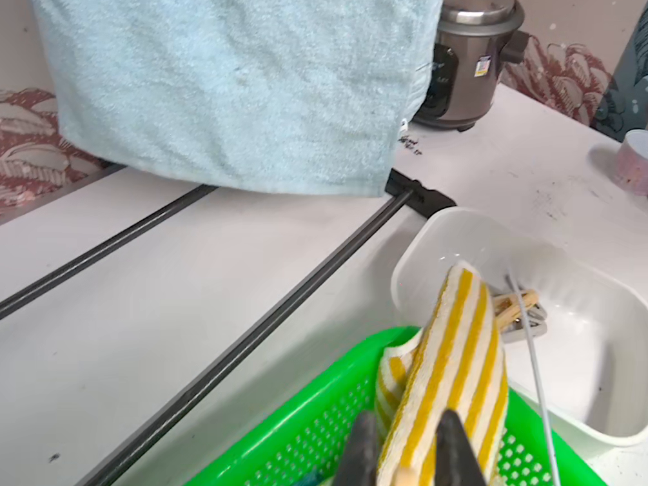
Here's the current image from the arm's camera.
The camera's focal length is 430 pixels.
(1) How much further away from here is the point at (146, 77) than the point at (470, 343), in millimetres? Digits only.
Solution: 75
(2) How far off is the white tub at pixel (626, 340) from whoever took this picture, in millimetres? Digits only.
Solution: 404
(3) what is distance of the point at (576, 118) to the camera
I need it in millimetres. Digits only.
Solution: 746
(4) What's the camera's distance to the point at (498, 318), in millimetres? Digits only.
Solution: 432
